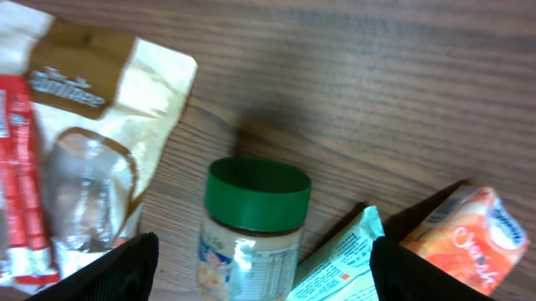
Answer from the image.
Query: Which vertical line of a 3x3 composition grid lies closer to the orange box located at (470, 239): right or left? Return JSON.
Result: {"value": "right"}
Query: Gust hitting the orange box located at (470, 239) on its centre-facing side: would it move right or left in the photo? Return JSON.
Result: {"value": "right"}
